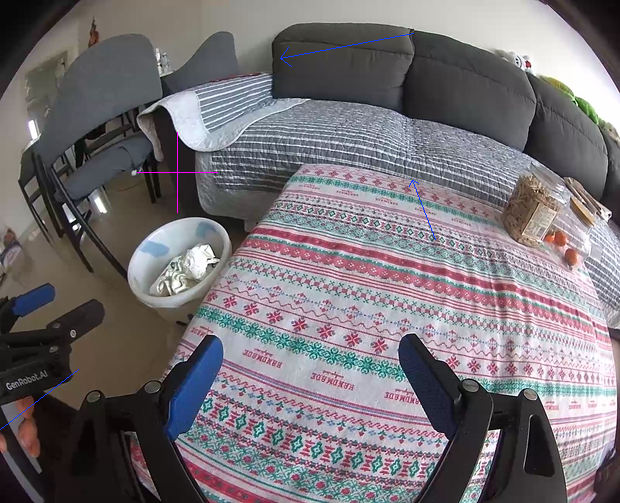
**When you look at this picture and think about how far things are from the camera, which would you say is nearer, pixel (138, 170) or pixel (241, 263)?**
pixel (241, 263)

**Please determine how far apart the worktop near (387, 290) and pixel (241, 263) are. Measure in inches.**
7.4

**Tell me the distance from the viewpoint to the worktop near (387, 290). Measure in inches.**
10.7

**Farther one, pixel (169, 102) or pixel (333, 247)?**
pixel (169, 102)

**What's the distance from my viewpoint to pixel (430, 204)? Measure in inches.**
15.2

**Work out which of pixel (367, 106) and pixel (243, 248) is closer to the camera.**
pixel (243, 248)

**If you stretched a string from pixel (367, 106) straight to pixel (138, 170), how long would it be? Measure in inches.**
32.7

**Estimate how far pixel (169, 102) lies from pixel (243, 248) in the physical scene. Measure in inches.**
20.3

